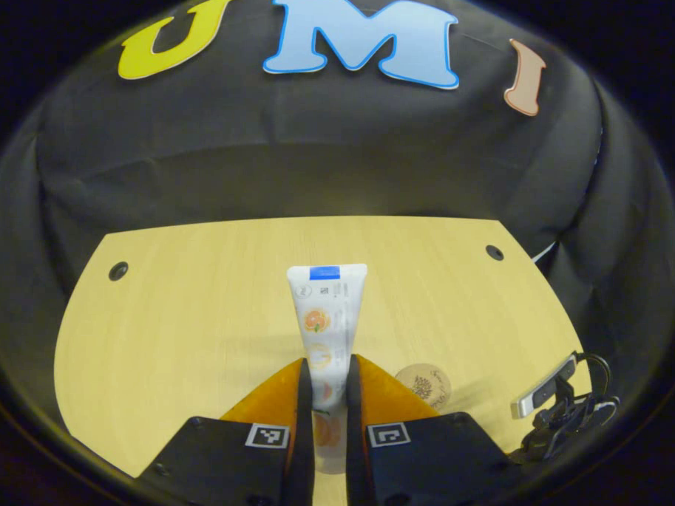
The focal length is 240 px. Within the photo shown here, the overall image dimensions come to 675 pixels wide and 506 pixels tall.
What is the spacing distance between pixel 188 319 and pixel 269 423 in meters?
0.33

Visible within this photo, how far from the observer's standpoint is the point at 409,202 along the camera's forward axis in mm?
592

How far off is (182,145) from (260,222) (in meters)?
0.29

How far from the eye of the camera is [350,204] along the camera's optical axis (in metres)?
0.58

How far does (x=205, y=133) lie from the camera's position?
389 mm

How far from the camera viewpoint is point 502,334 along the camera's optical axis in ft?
1.13

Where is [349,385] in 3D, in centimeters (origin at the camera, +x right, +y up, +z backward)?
(0.7, -7.8, -10.5)

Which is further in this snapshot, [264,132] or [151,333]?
[264,132]

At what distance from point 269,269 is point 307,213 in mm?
226

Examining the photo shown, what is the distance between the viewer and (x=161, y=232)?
462 mm

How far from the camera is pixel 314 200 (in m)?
0.56

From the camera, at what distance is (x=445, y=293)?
0.41m

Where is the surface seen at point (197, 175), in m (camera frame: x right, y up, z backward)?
(-0.326, 0.212, -0.459)

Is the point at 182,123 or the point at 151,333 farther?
the point at 182,123

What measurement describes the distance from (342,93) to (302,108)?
0.09 metres

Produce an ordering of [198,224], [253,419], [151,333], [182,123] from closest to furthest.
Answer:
1. [253,419]
2. [151,333]
3. [182,123]
4. [198,224]

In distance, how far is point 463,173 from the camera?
0.53 metres

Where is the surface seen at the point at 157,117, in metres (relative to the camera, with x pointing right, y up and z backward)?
(-0.390, 0.350, -0.322)

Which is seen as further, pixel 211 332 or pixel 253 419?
pixel 211 332

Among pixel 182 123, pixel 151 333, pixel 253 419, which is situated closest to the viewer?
pixel 253 419

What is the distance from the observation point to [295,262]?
0.44 metres

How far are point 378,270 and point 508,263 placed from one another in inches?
15.14

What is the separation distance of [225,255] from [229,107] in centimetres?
35.5
